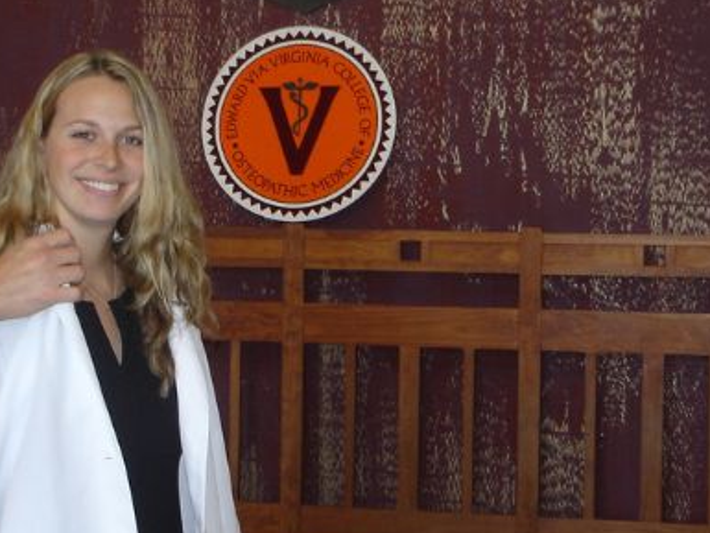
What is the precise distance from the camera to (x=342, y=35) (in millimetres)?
4140

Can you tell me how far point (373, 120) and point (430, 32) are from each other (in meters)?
0.26

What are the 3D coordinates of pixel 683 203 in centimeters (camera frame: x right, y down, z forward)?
(78, -15, 406)

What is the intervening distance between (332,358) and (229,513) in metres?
2.25

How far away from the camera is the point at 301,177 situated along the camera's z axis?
13.6 ft

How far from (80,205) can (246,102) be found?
2345 millimetres

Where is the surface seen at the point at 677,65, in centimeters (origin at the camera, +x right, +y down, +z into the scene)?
(77, -48, 405)

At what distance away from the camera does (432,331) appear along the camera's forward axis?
397 cm

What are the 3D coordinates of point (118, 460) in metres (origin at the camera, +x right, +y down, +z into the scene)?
(-0.25, 0.21, 1.77)

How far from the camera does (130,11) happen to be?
13.9ft

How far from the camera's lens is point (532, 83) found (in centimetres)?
410

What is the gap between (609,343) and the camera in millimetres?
3900

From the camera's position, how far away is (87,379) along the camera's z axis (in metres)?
1.77

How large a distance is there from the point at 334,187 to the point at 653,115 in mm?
788

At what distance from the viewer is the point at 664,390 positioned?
409 centimetres

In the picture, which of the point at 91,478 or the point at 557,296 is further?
the point at 557,296

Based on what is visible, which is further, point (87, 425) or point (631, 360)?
point (631, 360)

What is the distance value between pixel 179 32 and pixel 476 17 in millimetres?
756

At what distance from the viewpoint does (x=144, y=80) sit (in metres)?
1.89

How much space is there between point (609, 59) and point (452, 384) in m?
0.88

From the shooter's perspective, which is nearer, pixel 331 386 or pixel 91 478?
pixel 91 478
